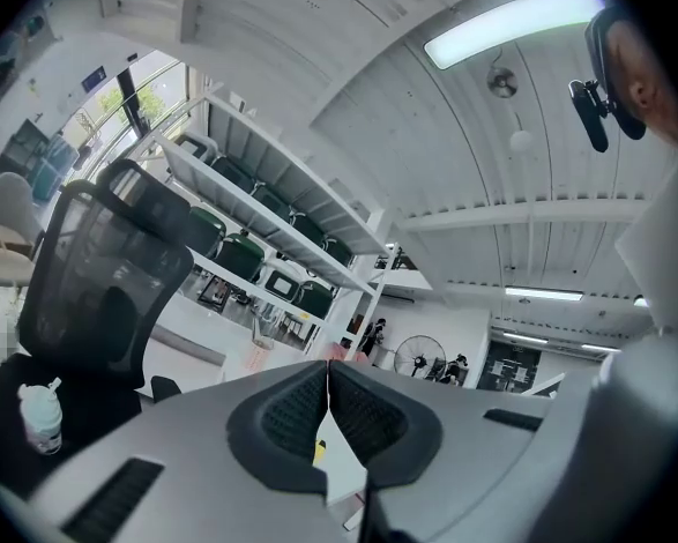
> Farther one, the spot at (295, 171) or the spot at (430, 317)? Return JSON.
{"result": "spot at (430, 317)"}
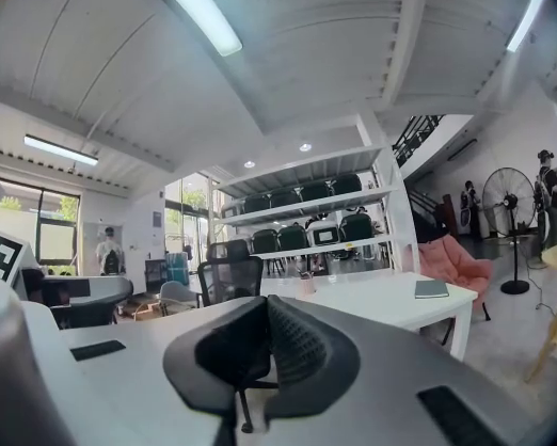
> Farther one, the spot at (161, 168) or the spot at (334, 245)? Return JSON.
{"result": "spot at (161, 168)"}
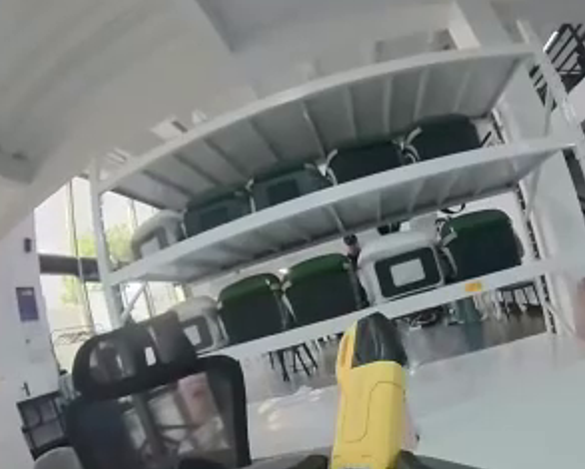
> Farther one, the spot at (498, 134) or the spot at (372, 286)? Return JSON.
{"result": "spot at (498, 134)"}
